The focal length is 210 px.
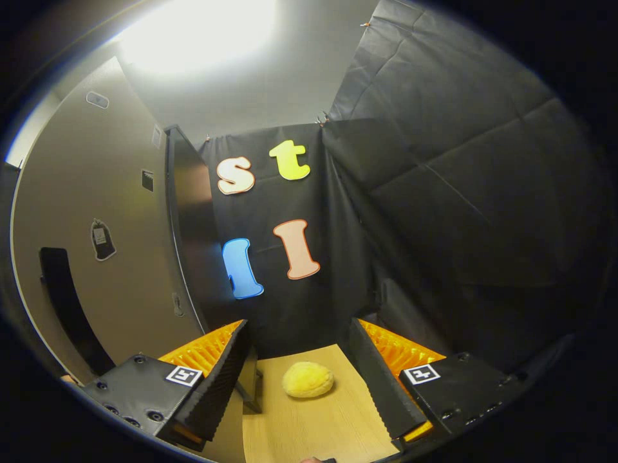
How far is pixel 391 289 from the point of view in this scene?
764 millimetres

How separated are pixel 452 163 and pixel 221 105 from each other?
4.217ft

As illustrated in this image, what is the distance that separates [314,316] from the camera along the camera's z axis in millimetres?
865

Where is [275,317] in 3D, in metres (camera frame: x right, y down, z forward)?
(-0.145, 0.435, 0.833)

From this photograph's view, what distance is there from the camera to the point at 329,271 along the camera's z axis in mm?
904

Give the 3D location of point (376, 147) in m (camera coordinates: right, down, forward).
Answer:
(0.221, -0.307, 0.585)

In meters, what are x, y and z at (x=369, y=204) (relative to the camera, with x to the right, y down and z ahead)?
(0.232, -0.120, 0.760)

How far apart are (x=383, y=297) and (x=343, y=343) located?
0.35 m

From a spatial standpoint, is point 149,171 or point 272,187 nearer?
point 149,171

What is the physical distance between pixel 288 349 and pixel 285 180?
0.92 metres

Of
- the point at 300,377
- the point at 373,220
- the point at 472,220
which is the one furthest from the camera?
the point at 373,220

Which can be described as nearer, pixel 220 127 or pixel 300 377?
pixel 300 377

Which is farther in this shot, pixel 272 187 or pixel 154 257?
pixel 272 187

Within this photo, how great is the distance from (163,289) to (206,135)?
104.5cm

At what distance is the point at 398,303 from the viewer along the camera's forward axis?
0.72m

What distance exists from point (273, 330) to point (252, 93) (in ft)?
5.15

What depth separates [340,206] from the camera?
3.040 ft

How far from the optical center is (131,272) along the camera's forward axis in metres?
0.19

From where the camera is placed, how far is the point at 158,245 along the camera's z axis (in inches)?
10.86

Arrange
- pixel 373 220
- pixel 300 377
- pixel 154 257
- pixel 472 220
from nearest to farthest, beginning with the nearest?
pixel 154 257
pixel 472 220
pixel 300 377
pixel 373 220

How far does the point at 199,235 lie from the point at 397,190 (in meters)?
0.56

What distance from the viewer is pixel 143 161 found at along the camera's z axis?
251 mm

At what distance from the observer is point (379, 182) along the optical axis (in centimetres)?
63.0
